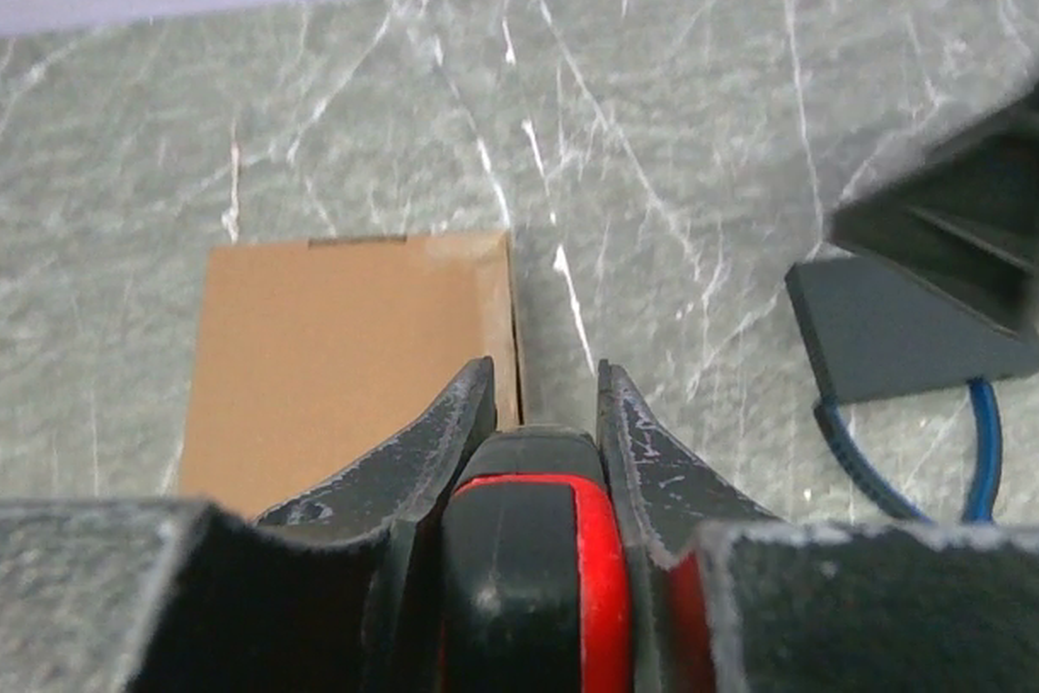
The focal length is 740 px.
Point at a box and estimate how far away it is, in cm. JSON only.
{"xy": [346, 322], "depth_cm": 43.0}
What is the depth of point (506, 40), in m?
0.614
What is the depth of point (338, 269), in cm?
44.4
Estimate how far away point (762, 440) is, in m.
0.484
